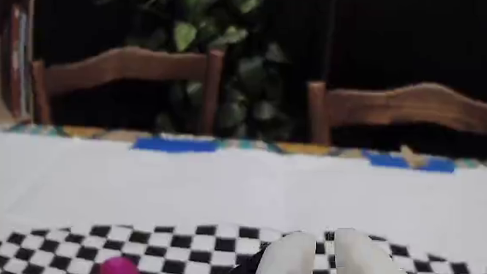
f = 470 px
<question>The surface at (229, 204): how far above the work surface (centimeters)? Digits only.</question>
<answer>0.0</answer>
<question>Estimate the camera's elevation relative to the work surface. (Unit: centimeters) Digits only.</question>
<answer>24.2</answer>
